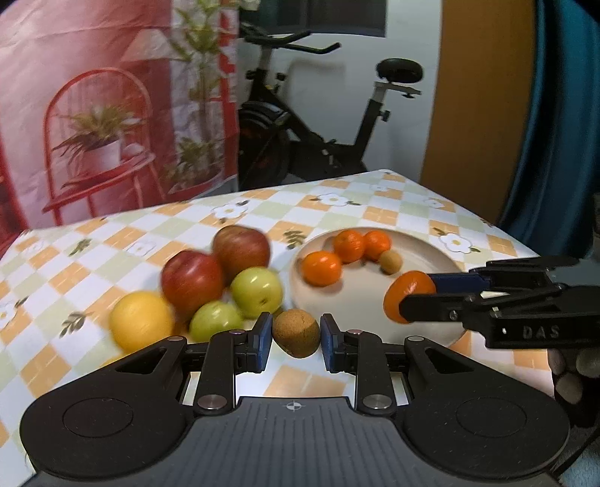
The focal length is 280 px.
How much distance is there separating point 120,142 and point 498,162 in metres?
1.21

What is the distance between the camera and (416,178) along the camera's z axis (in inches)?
54.81

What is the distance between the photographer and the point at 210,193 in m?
1.25

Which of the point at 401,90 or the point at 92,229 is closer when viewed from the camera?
the point at 92,229

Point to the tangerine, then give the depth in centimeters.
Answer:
(407, 290), 18.3 centimeters

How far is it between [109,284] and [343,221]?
34.0cm

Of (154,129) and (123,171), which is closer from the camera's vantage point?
(123,171)

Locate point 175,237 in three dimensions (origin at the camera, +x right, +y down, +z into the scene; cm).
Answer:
(-17.0, -2.2, 37.6)

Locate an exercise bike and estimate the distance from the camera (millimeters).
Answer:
(300, 126), 1242 millimeters

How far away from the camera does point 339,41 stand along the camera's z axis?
1154 millimetres

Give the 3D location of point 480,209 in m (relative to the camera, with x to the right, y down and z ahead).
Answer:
(0.620, -0.146, 0.781)

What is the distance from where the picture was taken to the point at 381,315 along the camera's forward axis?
262mm

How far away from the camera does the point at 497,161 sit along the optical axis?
675 millimetres

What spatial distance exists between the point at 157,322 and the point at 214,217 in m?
0.25

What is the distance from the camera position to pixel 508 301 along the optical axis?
0.390 feet

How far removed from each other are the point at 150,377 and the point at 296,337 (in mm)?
89

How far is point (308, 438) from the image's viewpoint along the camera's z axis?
4.8 cm

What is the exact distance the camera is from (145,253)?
1.122 ft

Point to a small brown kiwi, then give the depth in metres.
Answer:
(296, 332), 0.145 metres

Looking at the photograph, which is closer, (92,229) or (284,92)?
(92,229)

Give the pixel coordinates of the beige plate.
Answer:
[424,247]
